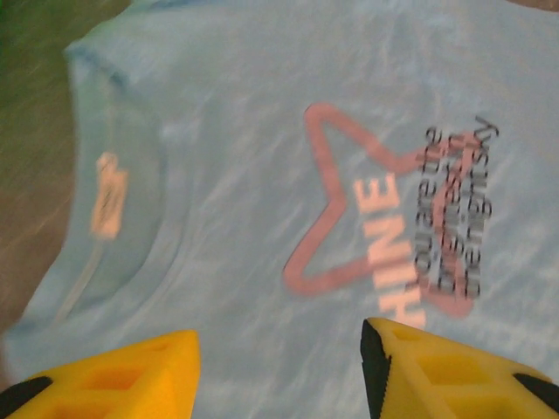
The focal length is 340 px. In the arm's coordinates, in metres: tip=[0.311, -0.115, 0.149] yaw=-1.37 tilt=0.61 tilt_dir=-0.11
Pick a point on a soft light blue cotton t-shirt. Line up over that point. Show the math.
Soft light blue cotton t-shirt: pixel (338, 163)
Spot straight below the gripper: (238, 289)
Error right in the picture ≈ 0.071 m
Error up in the picture ≈ 0.086 m
Picture right, in the arm's axes = (cos(yaw), sin(yaw)) = (cos(-1.37), sin(-1.37)) = (0.199, -0.980)
Picture up, in the arm's axes = (-sin(yaw), cos(yaw)) = (0.980, 0.199)
Move = error right × picture right + error up × picture up = 0.071 × (0.199, -0.980) + 0.086 × (0.980, 0.199) = (0.098, -0.052) m
Goal = tip + move = (0.311, -0.115) + (0.098, -0.052) = (0.409, -0.167) m
Length of the move = √(0.098² + (-0.052)²) = 0.111 m
Lined up already (within 0.02 m)? 0.111 ≥ 0.02, so no
